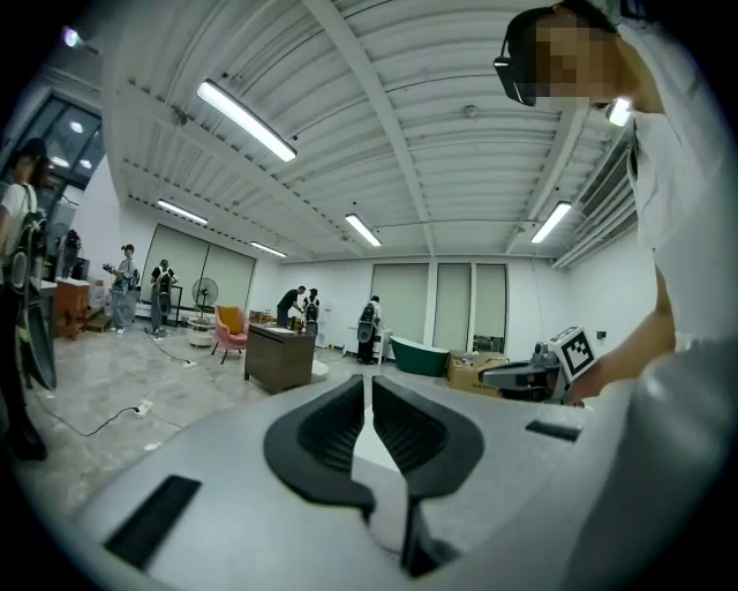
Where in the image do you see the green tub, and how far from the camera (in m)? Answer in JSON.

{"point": [418, 357], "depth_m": 3.4}

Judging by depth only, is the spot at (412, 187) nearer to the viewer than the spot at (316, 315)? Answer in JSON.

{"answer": true}

